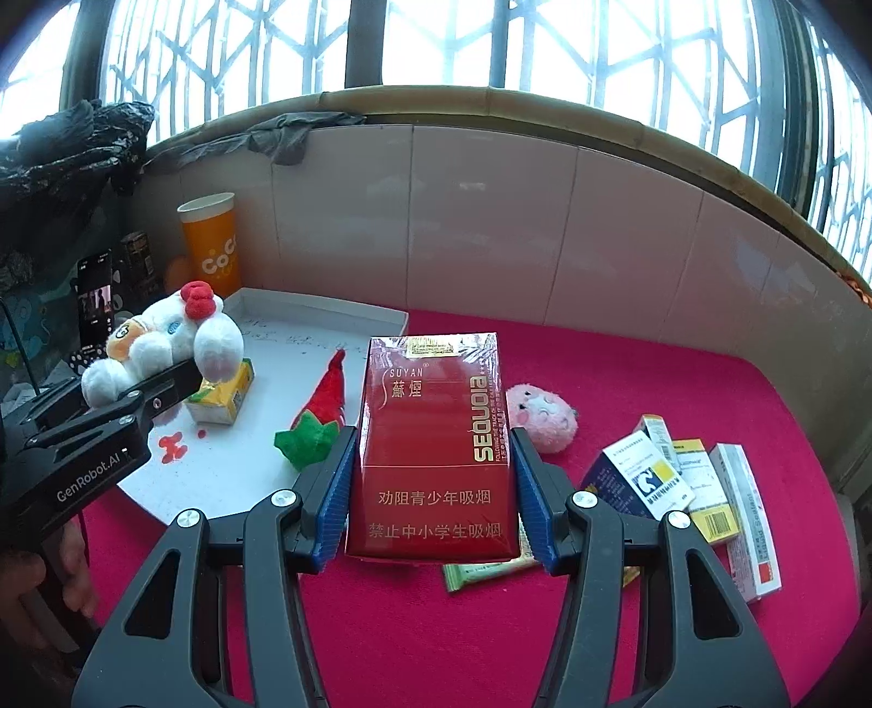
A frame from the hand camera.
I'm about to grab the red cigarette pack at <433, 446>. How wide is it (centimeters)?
Roughly 4.8 cm
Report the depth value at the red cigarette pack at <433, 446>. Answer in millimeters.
Roughly 104 mm
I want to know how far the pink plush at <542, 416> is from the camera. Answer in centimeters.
Roughly 26.2 cm
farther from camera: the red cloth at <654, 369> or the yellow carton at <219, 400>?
The red cloth
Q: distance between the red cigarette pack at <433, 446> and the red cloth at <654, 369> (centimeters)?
Roughly 40.9 cm
